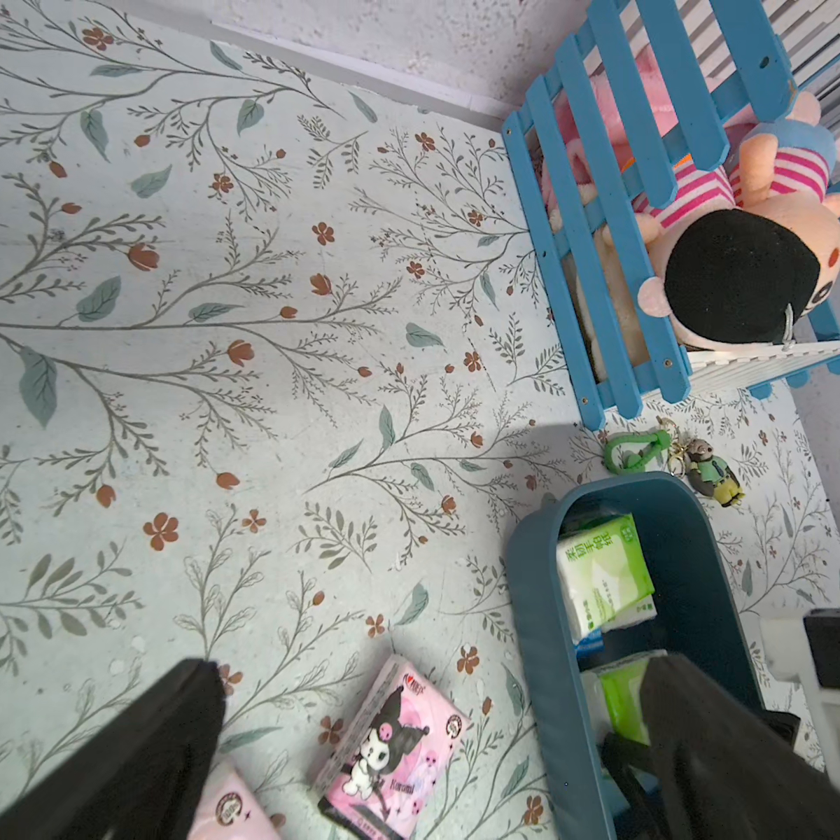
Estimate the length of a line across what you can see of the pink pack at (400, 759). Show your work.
Physical span ≈ 5.3 cm
Endpoints: (349, 728), (435, 780)
Apparent span = √((435 - 349)² + (780 - 728)²) = 100 px
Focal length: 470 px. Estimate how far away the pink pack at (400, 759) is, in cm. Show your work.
Distance = focal length × physical span / apparent span = 470 × 5.3 / 100 = 24.9 cm
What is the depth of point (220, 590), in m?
0.256
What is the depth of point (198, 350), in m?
0.284
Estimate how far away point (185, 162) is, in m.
0.313
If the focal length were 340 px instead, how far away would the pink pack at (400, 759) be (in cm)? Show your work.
Distance = focal length × physical span / apparent span = 340 × 5.3 / 100 = 18.0 cm
